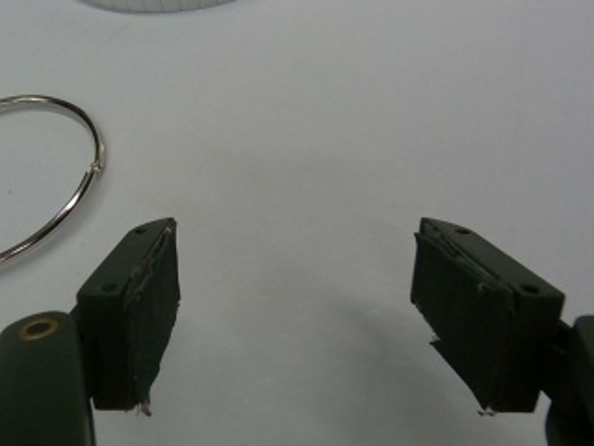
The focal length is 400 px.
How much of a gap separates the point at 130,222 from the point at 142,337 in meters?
0.082

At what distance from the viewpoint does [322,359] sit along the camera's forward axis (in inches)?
4.61

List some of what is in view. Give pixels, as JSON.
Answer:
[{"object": "key ring", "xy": [8, 183]}]

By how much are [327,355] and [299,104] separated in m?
0.106

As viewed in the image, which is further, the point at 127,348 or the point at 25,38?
the point at 25,38

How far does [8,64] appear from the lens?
0.620ft

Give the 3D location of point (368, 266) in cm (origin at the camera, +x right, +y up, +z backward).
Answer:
(2.3, -1.4, -13.3)

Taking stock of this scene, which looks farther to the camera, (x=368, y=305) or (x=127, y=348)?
(x=368, y=305)

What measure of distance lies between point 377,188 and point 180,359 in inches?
3.53

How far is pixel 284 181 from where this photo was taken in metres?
0.152

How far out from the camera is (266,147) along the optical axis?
6.32 inches

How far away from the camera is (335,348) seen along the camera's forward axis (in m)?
0.119

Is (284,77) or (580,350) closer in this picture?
(580,350)

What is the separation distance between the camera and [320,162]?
0.515ft

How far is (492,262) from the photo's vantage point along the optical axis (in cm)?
7.9

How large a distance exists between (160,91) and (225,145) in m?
0.047

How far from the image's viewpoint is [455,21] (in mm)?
208

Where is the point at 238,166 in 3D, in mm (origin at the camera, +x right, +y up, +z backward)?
(-23, 22, -155)
